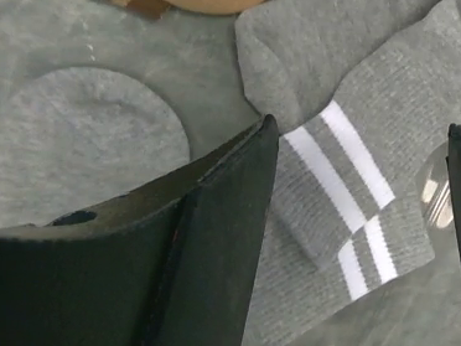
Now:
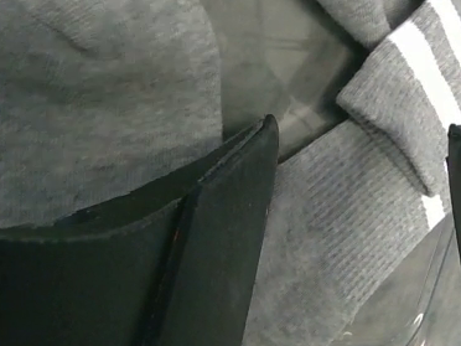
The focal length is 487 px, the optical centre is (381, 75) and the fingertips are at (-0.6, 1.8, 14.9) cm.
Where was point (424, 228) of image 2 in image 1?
[345, 298]
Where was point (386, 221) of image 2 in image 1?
[305, 286]
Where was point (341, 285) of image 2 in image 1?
[259, 329]
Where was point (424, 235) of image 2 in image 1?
[346, 303]
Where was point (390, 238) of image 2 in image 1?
[309, 301]
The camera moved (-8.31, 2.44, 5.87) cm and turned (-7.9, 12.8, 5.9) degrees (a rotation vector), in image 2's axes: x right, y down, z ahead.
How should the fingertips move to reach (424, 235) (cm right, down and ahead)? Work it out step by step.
Match in image 1: (346, 303)
Lens distortion: small
Without the rotation = (346, 303) rotated by (7.9, -12.8, -5.9) degrees = (258, 240)
Disparity in x = 258 - 424 = -166 px
Pixels from centre = 258 - 381 = -123 px
Depth = (focal length * move right - pixels from centre * move ahead) / disparity = (487 * (-8.31) - (-123) * 5.87) / (-166) = (-4046.97 - (-722.01)) / (-166) = -3324.96 / (-166) = 20.0 cm
Right of the camera = (x - centre x) * depth / focal length = (424 - 381) * 20.0 / 487 = 1.8 cm
Down from the camera = (y - centre y) * depth / focal length = (235 - 75) * 20.0 / 487 = 6.6 cm
Offset = (right, down, depth) - fingertips = (1.8, 6.6, 20.0) - (-0.6, 1.8, 14.9) = (2.4, 4.8, 5.1) cm
Is that point where the fingertips would close? no
